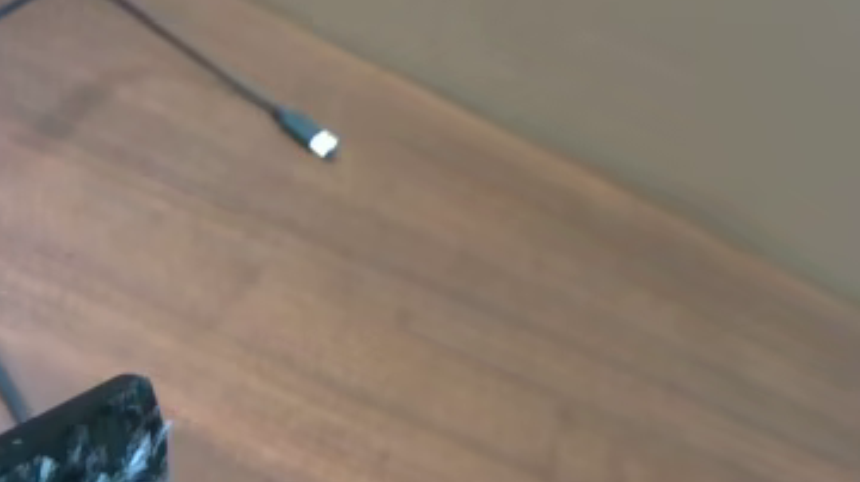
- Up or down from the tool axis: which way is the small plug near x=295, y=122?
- down
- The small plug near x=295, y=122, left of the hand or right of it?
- left
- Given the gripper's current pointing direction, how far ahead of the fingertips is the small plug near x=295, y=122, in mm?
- 376 millimeters
